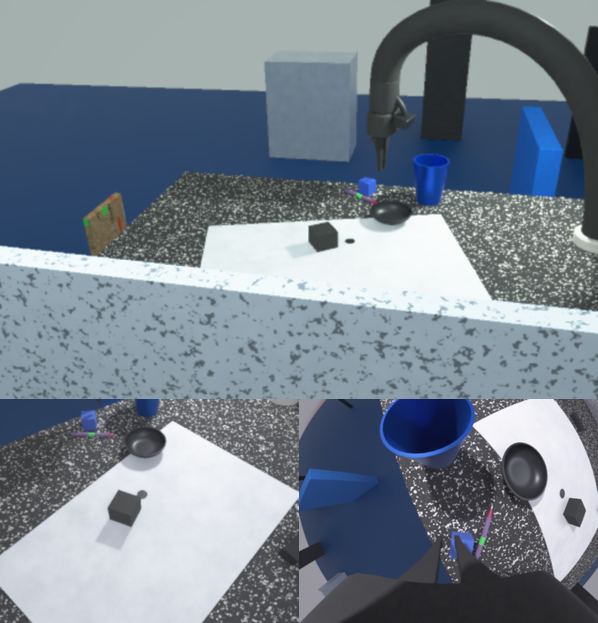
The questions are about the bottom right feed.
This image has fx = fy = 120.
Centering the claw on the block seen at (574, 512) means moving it 272 millimetres right and 28 millimetres up.
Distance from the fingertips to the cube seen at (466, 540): 40 millimetres.
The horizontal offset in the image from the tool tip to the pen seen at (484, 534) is 59 millimetres right.
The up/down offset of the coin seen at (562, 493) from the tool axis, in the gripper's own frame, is 66 millimetres up.
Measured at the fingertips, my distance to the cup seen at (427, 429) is 152 millimetres.
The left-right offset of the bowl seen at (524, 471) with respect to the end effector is 134 millimetres right.
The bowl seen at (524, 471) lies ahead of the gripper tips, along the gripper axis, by 47 millimetres.
